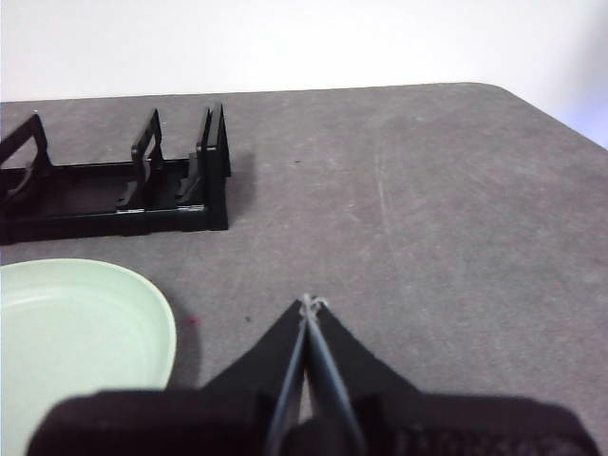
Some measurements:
| gripper lateral delta to the green plate near (77, 342) | left: 0.149 m |
| remaining stroke from fingertips to the green plate near (77, 342) | 0.115 m |
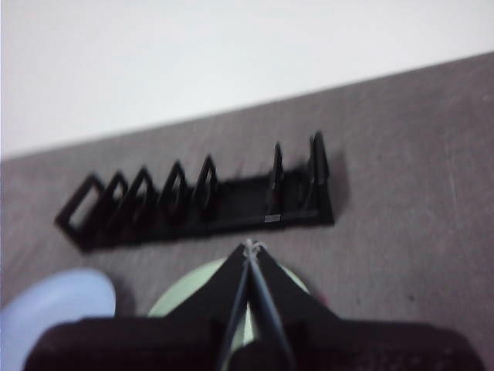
| gripper lateral delta to the rack near (201, 201) | left: 0.079 m |
| remaining stroke from fingertips to the rack near (201, 201) | 0.380 m |
